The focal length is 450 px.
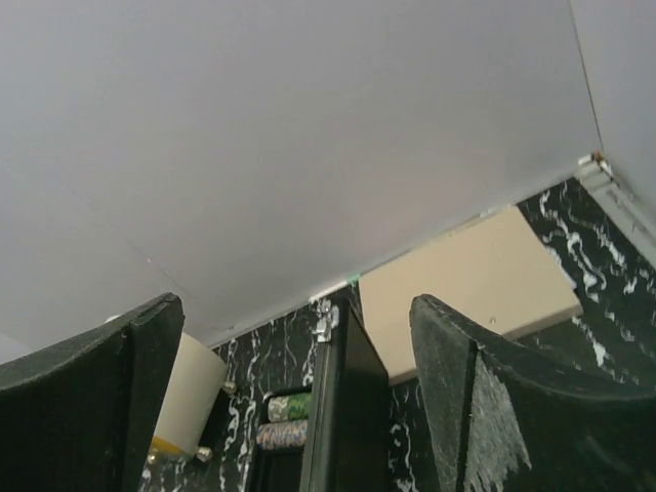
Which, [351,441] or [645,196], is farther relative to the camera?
[645,196]

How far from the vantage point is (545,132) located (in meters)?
0.714

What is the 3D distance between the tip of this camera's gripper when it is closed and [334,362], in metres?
0.342

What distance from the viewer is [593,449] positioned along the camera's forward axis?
0.057 metres

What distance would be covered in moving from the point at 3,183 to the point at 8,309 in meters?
0.330

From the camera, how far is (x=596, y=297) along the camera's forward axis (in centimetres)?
59.6

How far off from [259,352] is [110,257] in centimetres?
34.0

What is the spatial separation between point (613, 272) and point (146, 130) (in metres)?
0.698

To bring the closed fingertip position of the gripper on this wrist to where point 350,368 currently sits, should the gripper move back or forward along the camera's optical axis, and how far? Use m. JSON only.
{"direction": "forward", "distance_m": 0.352}

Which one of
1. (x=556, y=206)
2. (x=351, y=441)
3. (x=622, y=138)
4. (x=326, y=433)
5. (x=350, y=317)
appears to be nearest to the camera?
(x=326, y=433)

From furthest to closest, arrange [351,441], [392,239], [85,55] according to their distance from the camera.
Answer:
[392,239] → [85,55] → [351,441]

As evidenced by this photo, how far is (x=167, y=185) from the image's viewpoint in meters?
0.734

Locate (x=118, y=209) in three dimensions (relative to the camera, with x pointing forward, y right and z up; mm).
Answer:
(758, -363, 63)

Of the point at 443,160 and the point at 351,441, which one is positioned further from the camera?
the point at 443,160

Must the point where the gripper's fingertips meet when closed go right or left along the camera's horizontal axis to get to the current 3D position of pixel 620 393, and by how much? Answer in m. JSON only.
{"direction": "right", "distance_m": 0.055}

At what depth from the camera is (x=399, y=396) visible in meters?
0.663

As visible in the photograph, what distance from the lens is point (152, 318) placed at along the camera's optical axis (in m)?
0.123

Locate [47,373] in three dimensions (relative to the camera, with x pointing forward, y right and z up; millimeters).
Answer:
(77, -50, -23)

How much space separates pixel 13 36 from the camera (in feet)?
1.858

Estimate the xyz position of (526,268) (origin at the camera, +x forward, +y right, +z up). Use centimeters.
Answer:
(66.1, 29.2, -3.3)

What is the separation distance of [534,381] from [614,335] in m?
0.587

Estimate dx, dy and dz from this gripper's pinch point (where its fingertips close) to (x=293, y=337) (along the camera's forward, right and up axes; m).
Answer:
(0.710, -0.056, -0.159)

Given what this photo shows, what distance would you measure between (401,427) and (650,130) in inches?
19.48

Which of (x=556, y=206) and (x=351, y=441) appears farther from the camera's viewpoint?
(x=556, y=206)

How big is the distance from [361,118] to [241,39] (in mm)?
205

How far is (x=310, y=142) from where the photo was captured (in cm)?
70.0

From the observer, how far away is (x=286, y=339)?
86.8 cm
